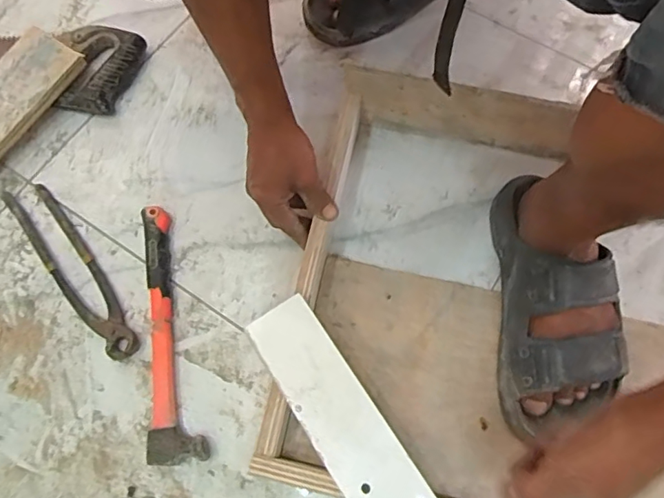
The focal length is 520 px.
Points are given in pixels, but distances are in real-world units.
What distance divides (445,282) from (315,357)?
0.172 m

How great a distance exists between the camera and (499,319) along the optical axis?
1.705ft

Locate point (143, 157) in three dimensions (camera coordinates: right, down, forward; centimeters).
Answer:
(-21.9, -10.6, 59.7)

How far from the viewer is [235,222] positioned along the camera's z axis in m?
0.571

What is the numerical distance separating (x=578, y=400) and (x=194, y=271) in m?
0.397

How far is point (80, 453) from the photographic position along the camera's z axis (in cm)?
49.1

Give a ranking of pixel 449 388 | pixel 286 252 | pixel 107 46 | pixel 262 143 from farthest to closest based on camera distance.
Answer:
pixel 107 46 → pixel 286 252 → pixel 449 388 → pixel 262 143

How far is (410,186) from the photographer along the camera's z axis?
0.588 metres

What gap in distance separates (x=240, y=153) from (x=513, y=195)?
0.307m

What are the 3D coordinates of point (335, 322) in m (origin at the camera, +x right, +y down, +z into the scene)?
(0.004, 0.074, 0.520)

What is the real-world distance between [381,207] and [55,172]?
376 mm

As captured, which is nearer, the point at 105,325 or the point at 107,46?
the point at 105,325

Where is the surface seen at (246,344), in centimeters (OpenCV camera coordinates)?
(-8.7, 9.7, 52.5)

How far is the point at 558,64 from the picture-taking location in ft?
2.091

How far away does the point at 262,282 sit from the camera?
1.801 feet

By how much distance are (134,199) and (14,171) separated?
0.149 metres

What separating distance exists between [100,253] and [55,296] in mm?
63

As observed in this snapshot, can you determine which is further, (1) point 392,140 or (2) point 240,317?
(1) point 392,140

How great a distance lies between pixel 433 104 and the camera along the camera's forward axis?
0.549 m

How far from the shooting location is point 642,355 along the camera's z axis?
51.8 centimetres

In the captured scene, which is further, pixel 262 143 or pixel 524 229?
pixel 524 229

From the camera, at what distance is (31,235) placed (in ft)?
1.841

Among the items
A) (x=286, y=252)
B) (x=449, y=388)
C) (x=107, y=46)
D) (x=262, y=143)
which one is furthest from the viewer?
(x=107, y=46)
